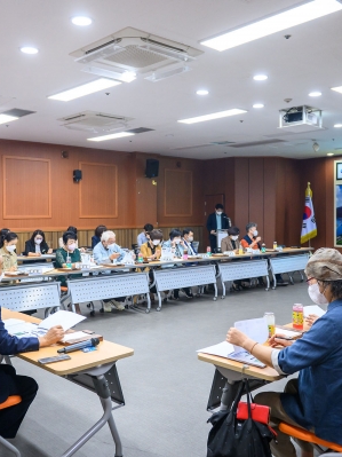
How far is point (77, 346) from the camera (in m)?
2.62
